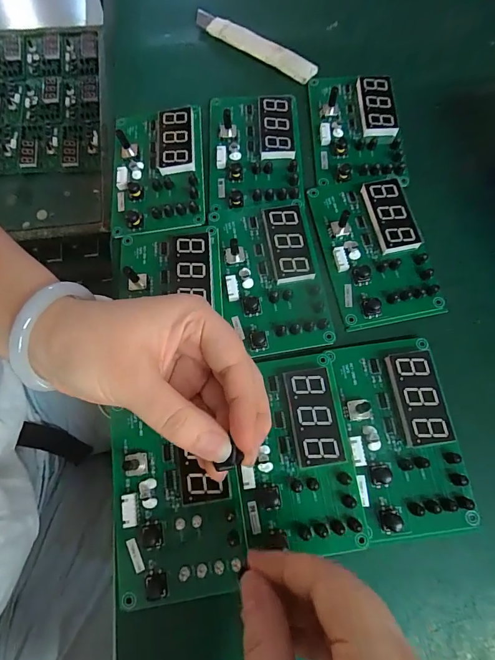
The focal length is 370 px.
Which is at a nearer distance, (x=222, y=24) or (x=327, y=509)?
(x=327, y=509)

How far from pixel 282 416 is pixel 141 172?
0.227 metres

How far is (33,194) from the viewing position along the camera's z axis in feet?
2.322

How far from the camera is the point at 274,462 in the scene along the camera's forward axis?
0.237 metres

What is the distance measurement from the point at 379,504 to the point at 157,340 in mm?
170

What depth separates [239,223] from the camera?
0.292 meters

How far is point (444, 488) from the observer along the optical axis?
0.765ft

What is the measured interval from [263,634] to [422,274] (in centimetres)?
24.5

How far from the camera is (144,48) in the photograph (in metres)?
0.372

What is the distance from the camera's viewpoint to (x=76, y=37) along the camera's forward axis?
0.838 m

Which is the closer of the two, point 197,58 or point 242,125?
point 242,125

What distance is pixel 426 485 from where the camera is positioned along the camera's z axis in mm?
234

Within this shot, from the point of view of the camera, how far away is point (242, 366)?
0.181 metres

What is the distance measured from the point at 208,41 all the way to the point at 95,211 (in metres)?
0.412

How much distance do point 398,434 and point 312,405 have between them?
0.197 feet

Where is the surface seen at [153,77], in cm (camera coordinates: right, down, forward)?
(-9.4, -25.0, 36.9)

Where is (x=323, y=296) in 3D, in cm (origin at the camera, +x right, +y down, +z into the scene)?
(5.5, -2.5, 26.9)

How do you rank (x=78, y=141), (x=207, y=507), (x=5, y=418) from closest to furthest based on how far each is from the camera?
(x=207, y=507)
(x=5, y=418)
(x=78, y=141)

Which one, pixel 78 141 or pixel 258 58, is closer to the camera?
pixel 258 58

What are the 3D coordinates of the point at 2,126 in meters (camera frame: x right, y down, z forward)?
(-0.490, -0.406, 0.745)

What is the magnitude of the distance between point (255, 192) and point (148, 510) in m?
0.241

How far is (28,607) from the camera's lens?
34.1 cm

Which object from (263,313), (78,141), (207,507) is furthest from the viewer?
(78,141)
